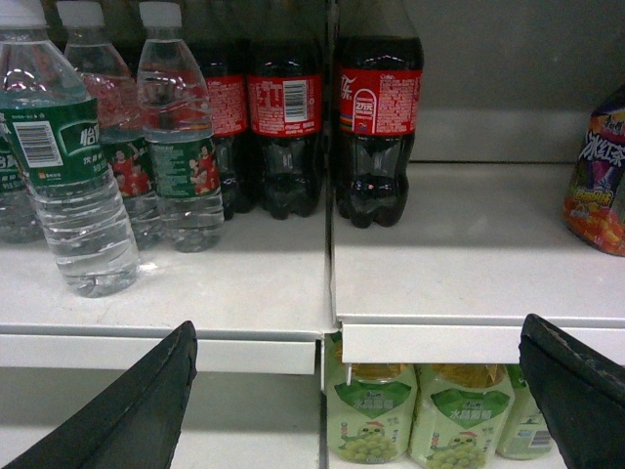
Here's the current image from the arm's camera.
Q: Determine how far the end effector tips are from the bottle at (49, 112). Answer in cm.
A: I'd put it at 27.0 centimeters.
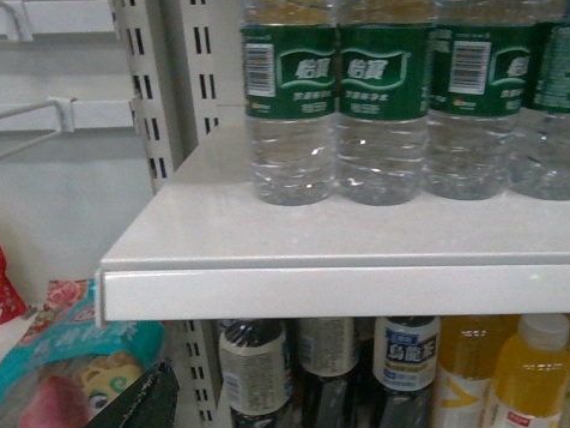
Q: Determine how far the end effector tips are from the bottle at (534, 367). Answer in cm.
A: I'd put it at 37.1 centimeters.
